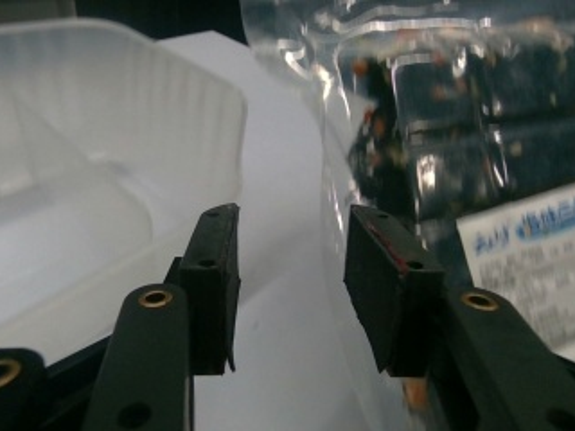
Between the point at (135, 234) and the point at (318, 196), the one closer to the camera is the point at (135, 234).
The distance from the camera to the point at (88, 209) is 20.5 cm.
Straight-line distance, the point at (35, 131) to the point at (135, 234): 9.1 cm.
